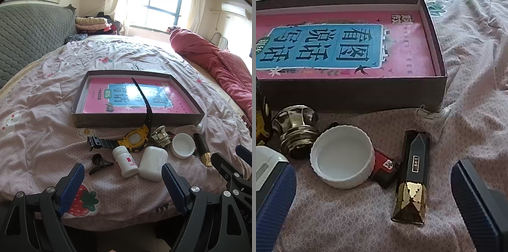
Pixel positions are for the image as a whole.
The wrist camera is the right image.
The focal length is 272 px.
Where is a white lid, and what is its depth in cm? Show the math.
Location: (341, 155)
Edges: (317, 176), (370, 139)
Span in pixels = sqrt((370 - 317)^2 + (176 - 139)^2) = 65 px
Real span ≈ 5.1 cm
Distance = focal length * real span / span in pixels = 272 * 5.1 / 65 = 21.3 cm
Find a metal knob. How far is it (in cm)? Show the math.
Location: (295, 126)
Edges: (289, 106), (307, 156)
Span in pixels = sqrt((307 - 289)^2 + (156 - 106)^2) = 53 px
Real span ≈ 4.5 cm
Distance = focal length * real span / span in pixels = 272 * 4.5 / 53 = 23.1 cm
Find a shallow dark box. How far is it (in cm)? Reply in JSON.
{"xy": [312, 93], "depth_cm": 24.8}
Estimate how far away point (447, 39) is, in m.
0.354
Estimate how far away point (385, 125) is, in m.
0.252
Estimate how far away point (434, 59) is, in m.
0.301
